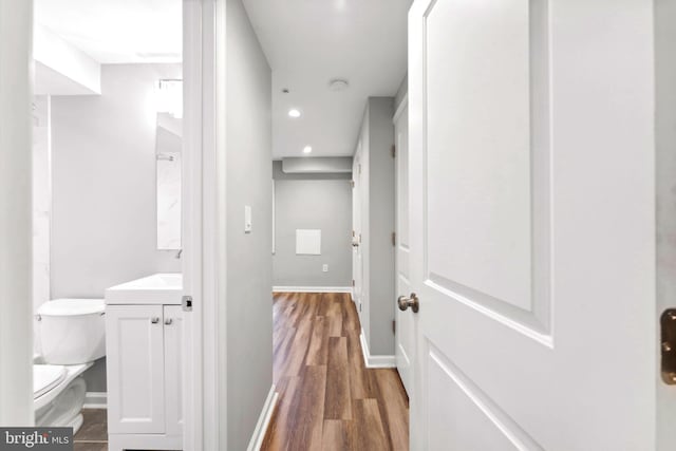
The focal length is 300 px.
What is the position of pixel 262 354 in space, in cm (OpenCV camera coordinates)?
(-46, 78, 181)

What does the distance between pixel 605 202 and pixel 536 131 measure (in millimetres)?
165

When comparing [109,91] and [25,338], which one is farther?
[109,91]

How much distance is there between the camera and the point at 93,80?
2023 millimetres

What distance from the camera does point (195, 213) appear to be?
114 cm

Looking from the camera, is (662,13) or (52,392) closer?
(662,13)

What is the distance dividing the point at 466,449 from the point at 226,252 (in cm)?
100

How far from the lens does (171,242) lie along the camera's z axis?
212 cm

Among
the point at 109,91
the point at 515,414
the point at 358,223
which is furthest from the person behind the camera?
the point at 358,223

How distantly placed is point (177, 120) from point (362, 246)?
6.21ft

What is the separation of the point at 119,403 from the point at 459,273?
1863 mm

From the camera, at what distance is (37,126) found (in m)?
2.04

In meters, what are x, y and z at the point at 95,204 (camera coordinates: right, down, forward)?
(-1.67, -0.15, 2.07)

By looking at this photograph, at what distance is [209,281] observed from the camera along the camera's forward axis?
114 centimetres

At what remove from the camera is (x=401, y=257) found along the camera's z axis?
7.68ft

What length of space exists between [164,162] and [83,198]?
586 millimetres

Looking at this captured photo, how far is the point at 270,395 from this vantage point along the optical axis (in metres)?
1.98

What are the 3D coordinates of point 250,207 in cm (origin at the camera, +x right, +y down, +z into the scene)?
(-47, -10, 161)

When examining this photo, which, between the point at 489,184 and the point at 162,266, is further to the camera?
the point at 162,266

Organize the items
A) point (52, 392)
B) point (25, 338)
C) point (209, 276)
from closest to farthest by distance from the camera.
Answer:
point (25, 338), point (209, 276), point (52, 392)

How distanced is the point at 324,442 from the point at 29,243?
5.73 feet

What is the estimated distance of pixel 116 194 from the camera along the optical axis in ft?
6.85

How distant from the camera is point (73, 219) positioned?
2.06 meters
